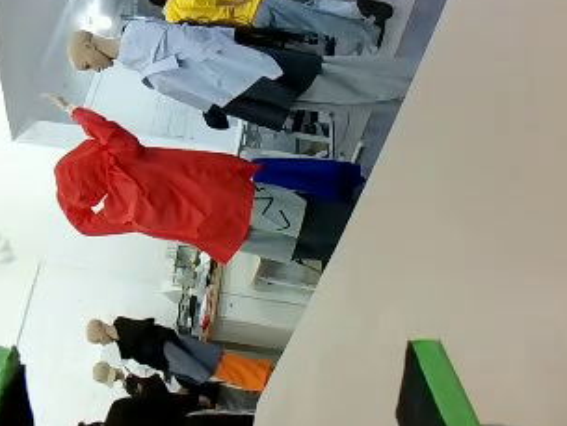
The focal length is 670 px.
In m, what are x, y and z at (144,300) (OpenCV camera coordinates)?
(-0.985, 0.628, 4.703)

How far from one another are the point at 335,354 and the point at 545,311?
0.460 m

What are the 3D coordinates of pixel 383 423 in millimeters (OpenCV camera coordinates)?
(88, 180, 558)

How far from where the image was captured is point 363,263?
28.65 inches

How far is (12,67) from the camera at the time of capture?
3863 millimetres

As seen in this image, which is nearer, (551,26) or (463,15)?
(551,26)

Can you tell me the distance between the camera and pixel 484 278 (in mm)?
418

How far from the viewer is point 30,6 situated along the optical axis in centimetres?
378.6

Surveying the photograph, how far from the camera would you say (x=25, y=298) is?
4.195 m

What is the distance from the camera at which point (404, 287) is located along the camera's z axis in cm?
57.3

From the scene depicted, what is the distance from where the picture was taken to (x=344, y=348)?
0.741 m

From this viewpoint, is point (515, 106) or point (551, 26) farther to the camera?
point (515, 106)

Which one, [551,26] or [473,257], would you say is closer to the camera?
[551,26]

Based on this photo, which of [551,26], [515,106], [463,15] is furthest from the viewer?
[463,15]

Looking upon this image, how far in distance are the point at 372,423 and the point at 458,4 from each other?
1.217 ft

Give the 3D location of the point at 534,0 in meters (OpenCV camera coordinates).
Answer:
(0.160, -0.131, 0.391)

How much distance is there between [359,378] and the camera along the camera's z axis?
0.659m

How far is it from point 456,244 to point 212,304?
4230 mm

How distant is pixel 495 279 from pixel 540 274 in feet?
0.184

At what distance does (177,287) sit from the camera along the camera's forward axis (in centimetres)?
475.7

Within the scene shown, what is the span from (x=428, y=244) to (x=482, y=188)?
10.1 cm

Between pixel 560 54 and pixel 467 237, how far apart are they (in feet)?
0.489

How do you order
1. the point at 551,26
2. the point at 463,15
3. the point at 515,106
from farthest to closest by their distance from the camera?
the point at 463,15 > the point at 515,106 > the point at 551,26
